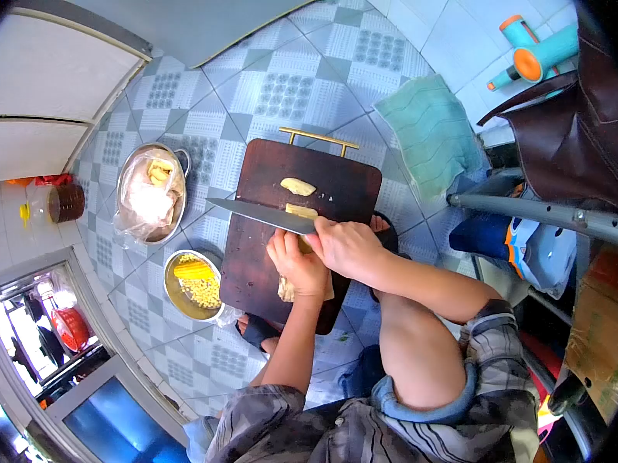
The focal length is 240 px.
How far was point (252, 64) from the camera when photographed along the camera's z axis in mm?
539

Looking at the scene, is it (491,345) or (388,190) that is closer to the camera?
(491,345)

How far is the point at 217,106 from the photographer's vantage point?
57.1 cm

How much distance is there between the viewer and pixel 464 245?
454 millimetres

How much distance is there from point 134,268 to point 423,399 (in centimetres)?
92.9

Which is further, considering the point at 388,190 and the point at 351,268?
the point at 388,190

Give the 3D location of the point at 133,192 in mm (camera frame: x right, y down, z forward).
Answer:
(-503, -117, 546)

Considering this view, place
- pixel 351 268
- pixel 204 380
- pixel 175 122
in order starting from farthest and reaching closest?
1. pixel 204 380
2. pixel 175 122
3. pixel 351 268

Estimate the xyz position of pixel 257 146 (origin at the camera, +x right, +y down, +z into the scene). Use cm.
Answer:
(-9.4, -15.9, 41.7)

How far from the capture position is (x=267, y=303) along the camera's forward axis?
18.71 inches

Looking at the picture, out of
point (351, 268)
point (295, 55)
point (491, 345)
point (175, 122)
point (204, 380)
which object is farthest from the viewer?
point (204, 380)

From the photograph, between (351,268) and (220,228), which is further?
(220,228)

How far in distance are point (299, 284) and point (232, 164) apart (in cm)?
38.6

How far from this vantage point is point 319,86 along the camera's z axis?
53.2 cm

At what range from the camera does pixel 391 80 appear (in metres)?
0.508

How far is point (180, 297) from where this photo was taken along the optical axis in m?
0.683

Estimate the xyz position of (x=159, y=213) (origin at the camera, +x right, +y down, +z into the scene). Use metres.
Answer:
(-0.421, -0.053, 0.577)

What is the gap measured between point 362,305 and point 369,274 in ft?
1.089

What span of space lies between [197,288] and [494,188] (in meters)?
0.864

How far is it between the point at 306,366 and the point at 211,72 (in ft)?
2.572

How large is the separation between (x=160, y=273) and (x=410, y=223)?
0.793m

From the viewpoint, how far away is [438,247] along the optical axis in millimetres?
571

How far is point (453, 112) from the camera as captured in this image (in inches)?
19.79
